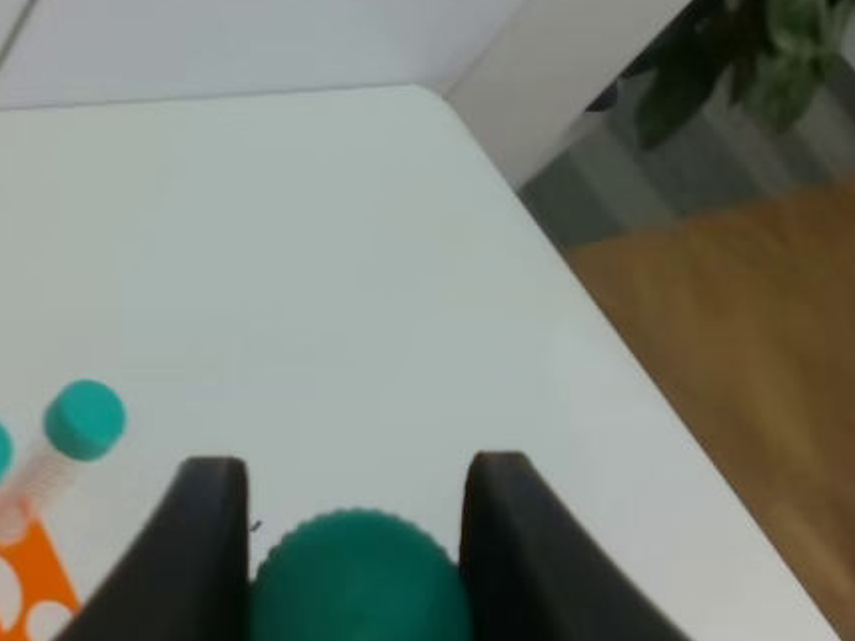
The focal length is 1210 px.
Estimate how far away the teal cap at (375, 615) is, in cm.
11.0
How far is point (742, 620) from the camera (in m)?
0.631
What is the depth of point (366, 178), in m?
0.667
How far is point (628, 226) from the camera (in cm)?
259.3
